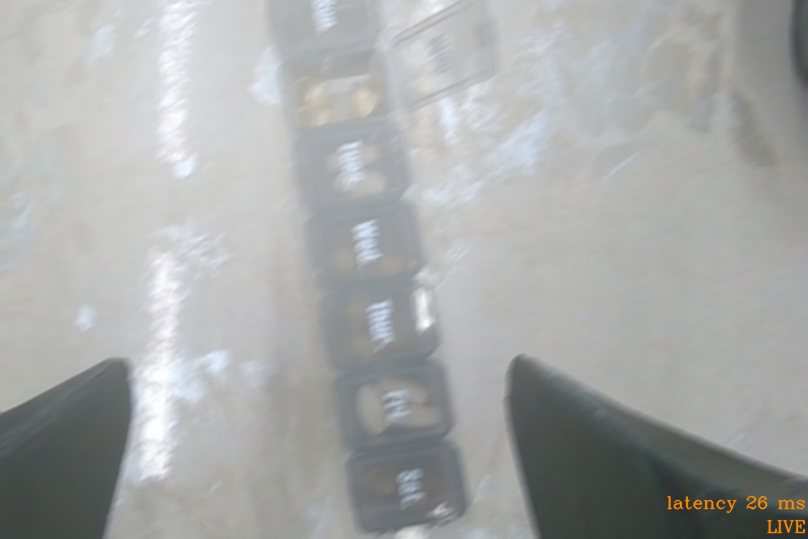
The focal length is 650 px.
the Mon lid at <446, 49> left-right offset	right 5 centimeters
